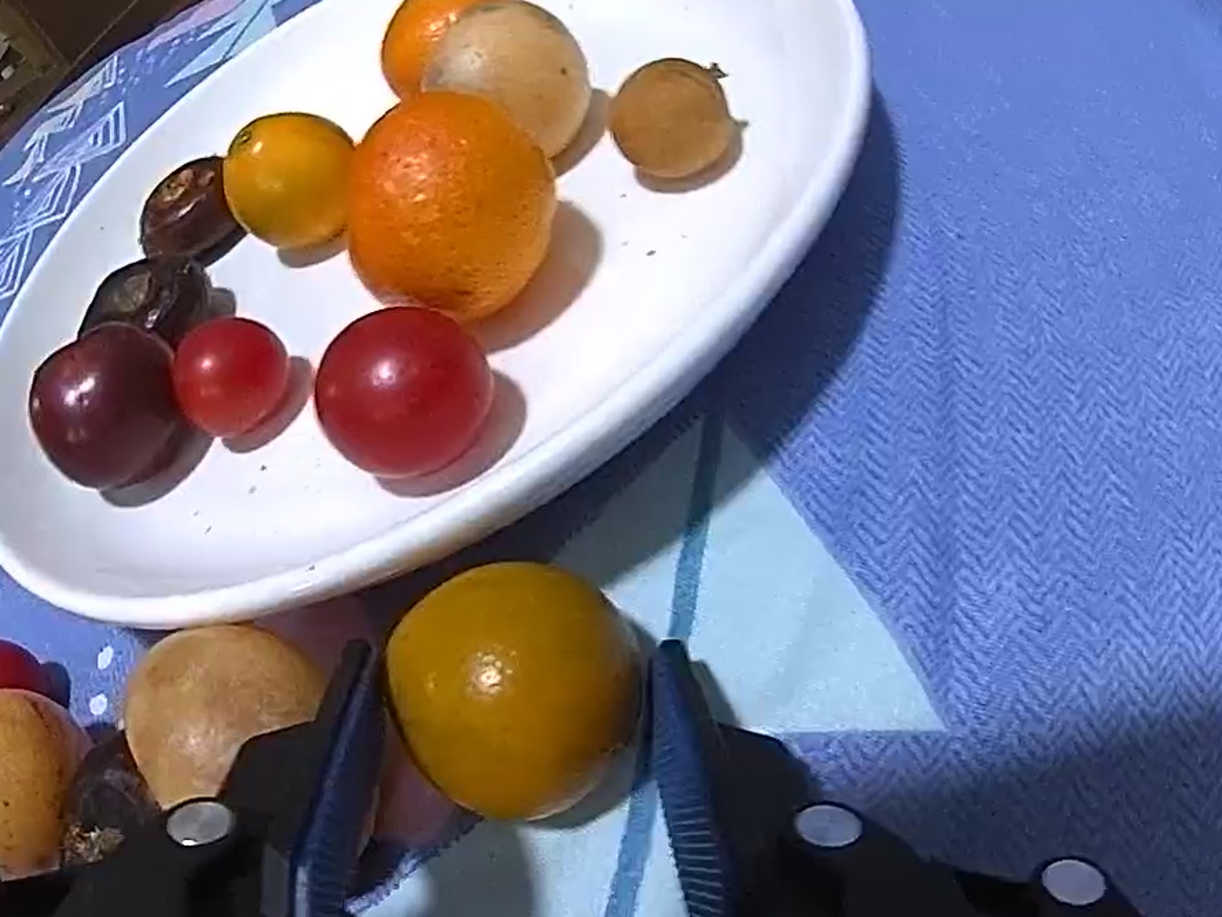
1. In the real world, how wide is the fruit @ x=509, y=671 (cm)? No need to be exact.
Close to 3 cm.
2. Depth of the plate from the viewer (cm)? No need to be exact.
Approximately 17 cm.
